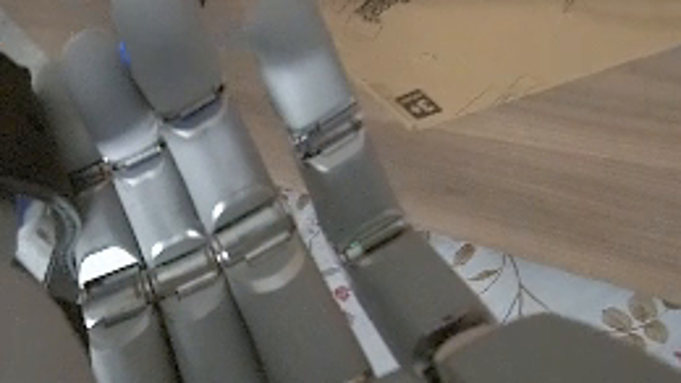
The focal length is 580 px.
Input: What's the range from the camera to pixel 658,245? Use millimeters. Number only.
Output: 478
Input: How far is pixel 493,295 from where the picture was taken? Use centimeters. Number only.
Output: 59.9
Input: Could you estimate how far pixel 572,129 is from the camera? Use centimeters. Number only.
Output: 41.4
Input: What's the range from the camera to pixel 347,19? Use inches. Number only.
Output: 11.8
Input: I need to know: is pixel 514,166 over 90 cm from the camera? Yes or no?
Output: no
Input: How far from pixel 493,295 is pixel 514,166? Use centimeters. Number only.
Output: 16.1
